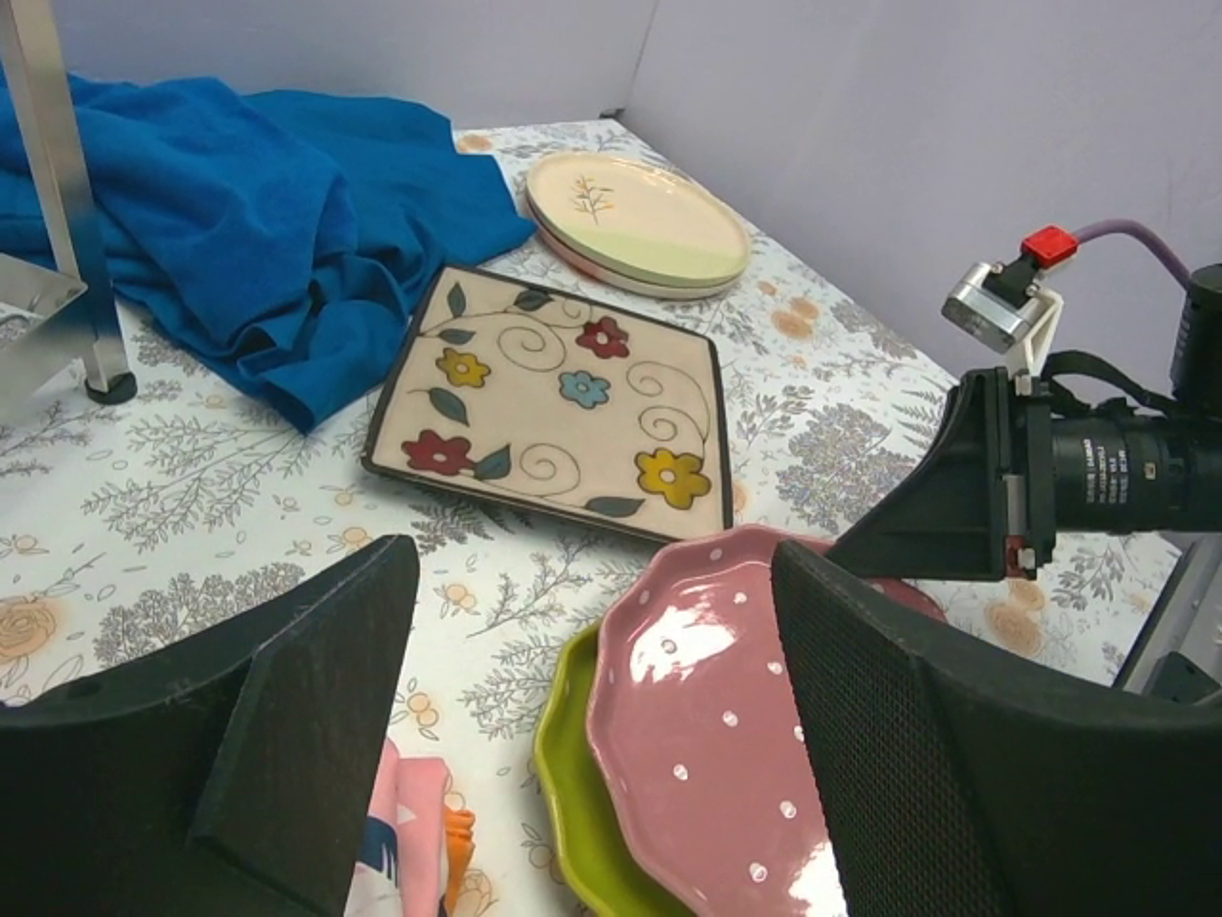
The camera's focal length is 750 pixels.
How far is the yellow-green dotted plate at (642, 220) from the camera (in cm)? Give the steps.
True size ≈ 20.5 cm
Edges: (528, 181), (747, 259)
Apparent size = √((747 − 528)² + (259 − 181)²) = 232 px
Depth = focal length × true size ÷ apparent size = 750 × 20.5 ÷ 232 = 66.3 cm
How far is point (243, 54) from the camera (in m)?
0.579
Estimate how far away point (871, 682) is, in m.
0.095
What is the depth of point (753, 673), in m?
0.354
